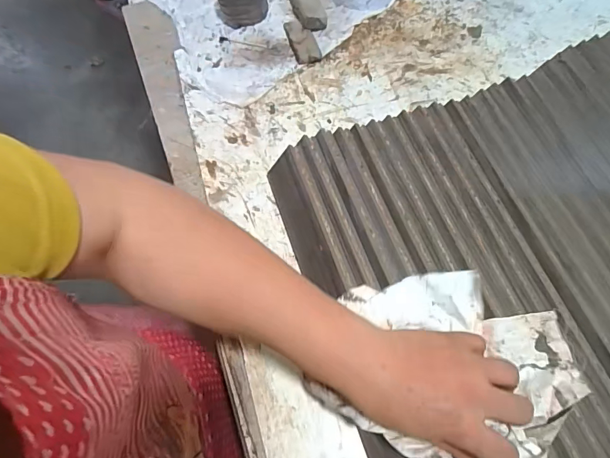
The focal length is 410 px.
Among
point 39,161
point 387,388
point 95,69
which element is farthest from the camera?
point 95,69

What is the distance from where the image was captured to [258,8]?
1.819 feet

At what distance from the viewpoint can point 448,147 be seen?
0.423 m

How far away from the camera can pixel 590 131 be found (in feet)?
1.397

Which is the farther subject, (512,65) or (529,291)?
(512,65)

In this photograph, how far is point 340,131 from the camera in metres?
0.440

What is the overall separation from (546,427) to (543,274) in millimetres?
137

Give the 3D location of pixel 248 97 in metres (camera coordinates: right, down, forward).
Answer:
(-0.069, -0.166, 0.517)

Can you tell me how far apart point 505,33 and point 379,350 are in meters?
0.502

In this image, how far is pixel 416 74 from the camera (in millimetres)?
523

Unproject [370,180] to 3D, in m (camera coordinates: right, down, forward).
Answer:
(0.069, -0.050, 0.416)

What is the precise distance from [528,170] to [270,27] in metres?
0.380

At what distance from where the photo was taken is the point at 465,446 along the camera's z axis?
0.868 ft

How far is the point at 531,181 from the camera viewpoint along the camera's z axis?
15.95 inches

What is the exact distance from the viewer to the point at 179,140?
0.510 m

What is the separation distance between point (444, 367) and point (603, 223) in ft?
0.827

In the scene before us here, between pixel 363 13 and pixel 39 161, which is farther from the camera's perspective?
pixel 363 13

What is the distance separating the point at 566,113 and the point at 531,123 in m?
0.049

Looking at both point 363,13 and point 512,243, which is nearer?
point 512,243

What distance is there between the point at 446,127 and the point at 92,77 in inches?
82.90

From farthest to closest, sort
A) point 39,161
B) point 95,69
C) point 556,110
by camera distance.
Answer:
1. point 95,69
2. point 556,110
3. point 39,161

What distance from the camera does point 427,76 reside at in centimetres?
52.2

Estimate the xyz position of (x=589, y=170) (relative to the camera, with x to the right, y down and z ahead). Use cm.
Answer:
(30.6, -6.3, 40.7)
